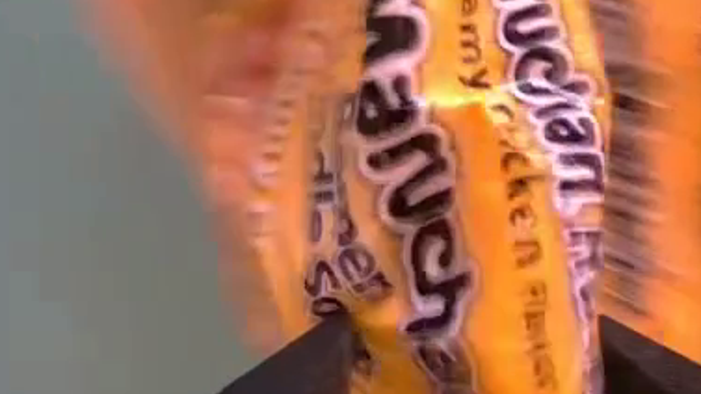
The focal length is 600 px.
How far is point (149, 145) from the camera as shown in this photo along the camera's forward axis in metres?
0.22

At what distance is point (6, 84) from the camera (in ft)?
0.69

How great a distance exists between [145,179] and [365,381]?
14.8 cm

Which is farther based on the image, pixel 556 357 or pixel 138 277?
pixel 138 277

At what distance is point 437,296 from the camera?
8.7 cm

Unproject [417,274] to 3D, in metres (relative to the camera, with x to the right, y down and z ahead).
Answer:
(0.010, 0.011, 0.089)

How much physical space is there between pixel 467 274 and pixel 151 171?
162 millimetres

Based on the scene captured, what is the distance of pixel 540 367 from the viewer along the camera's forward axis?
0.08 metres

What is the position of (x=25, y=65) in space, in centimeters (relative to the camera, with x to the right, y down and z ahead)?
(-10.3, -4.1, 21.0)

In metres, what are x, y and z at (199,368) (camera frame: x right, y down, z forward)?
(-0.060, 0.070, 0.248)

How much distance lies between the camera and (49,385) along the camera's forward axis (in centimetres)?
24.9

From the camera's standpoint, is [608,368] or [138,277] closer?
[608,368]

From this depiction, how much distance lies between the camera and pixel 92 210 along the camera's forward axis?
0.23 m

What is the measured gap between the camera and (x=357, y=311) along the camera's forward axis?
97 mm

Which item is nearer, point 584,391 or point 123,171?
point 584,391

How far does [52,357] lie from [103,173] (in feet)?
0.26

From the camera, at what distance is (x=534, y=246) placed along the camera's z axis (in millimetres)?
83

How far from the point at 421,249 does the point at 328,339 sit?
0.067 ft

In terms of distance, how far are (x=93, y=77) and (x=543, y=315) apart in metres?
0.18

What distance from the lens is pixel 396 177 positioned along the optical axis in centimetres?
8.9
